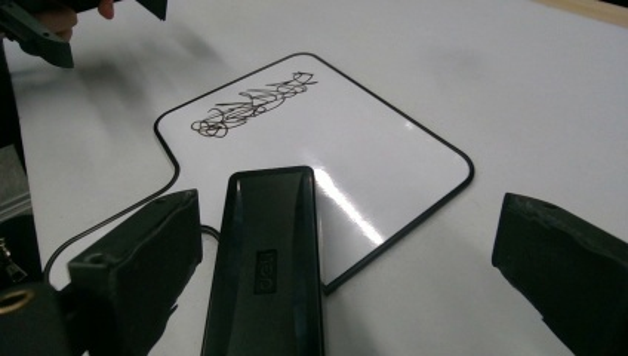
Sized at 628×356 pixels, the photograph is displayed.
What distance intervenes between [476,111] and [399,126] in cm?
6.2

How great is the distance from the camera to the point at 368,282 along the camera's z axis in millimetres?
168

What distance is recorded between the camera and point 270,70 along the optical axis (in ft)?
0.992

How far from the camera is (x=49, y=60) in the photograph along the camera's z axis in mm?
208

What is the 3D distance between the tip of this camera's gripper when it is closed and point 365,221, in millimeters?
82

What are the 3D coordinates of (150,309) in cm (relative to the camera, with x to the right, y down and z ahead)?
(-3.4, 2.7, 6.6)

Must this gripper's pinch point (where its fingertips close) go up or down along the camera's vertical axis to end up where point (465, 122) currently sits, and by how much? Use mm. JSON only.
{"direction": "up", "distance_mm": 47}

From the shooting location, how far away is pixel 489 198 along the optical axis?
0.634 feet

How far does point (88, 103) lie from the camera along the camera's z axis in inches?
11.99

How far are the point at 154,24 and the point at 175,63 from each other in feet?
0.372

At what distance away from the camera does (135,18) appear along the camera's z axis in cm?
42.3

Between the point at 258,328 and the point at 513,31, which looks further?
the point at 513,31

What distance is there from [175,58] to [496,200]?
330mm

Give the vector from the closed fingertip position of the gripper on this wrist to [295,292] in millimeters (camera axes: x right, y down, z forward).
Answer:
(-16, 42, 25)

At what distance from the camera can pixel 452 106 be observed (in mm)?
250

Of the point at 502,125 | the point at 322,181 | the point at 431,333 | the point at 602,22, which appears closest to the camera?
the point at 431,333

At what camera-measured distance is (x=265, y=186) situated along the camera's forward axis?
0.176m

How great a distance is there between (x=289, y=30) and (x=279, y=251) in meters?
0.284

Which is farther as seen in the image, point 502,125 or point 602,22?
point 602,22

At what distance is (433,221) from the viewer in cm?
18.7

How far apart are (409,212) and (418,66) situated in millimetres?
161

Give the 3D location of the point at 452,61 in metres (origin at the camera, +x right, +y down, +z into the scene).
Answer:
(0.125, -0.104, 0.288)

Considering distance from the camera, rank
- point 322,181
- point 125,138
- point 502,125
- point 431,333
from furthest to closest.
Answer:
point 125,138 > point 502,125 > point 322,181 > point 431,333

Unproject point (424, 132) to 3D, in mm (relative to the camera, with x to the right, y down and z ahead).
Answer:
(79, -32, 230)

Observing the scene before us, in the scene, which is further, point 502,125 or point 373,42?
point 373,42

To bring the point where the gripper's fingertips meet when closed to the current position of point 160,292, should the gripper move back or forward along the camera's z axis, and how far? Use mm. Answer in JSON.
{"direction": "back", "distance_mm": 43}

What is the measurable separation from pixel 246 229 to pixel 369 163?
3.83 inches
